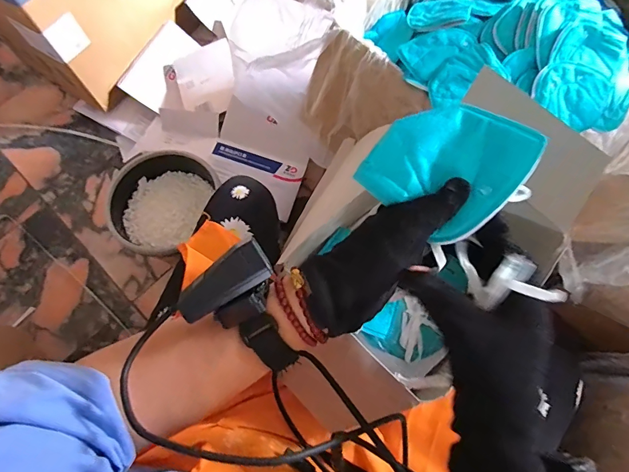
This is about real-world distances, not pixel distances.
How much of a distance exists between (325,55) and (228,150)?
0.47m

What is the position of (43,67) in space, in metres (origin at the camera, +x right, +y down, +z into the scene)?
(-0.790, -0.489, 1.146)

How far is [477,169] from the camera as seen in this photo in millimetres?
308

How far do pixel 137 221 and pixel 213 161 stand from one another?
0.893 ft

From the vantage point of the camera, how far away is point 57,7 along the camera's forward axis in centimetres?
90.2

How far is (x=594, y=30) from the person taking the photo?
0.56 meters

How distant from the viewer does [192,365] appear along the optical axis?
29.1 cm

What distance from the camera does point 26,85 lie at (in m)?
1.23

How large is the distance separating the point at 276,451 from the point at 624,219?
1.795 ft

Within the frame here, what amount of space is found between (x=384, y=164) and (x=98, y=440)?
28.3 centimetres

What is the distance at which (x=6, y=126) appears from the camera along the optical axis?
1132 millimetres

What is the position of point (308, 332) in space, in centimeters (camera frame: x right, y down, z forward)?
(-0.5, 7.4, 30.0)

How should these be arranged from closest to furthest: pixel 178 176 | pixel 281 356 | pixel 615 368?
pixel 281 356 < pixel 615 368 < pixel 178 176

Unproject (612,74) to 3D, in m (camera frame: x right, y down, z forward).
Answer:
(0.441, -0.239, 0.581)

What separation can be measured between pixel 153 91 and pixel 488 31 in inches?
36.50

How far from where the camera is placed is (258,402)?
457 mm

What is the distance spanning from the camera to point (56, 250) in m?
1.03

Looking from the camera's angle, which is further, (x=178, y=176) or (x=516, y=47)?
(x=178, y=176)

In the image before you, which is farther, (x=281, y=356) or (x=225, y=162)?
(x=225, y=162)

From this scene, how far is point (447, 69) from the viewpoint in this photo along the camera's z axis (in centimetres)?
58.4

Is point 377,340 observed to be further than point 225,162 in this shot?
No

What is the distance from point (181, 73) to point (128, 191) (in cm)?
45.3

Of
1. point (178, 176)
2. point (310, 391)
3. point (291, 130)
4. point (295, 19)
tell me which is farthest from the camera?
point (291, 130)
